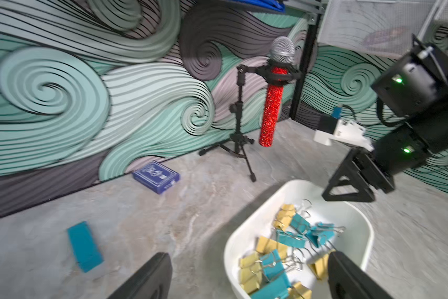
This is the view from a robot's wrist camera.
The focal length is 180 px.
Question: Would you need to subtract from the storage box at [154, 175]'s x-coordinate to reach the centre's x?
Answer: No

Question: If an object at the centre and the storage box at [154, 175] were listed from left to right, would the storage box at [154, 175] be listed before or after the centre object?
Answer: Before

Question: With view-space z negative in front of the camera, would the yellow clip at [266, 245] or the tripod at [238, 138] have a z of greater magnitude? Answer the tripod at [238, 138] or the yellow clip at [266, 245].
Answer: The tripod

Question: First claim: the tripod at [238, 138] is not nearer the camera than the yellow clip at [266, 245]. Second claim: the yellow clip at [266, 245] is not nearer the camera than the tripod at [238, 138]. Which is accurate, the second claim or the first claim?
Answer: The first claim

